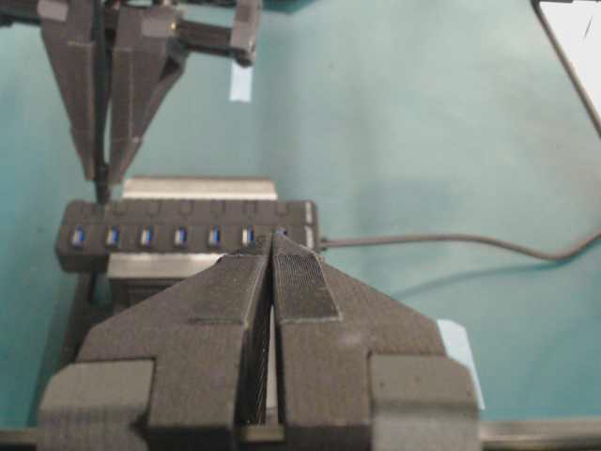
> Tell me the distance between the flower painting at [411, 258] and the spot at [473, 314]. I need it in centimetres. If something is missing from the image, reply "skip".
skip
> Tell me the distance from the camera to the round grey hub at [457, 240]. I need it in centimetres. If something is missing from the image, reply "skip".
skip
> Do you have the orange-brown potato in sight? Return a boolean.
false
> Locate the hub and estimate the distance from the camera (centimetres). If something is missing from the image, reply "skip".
[189, 232], 37.6 centimetres
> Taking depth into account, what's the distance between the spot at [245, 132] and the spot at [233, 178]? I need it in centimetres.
~10.1 centimetres
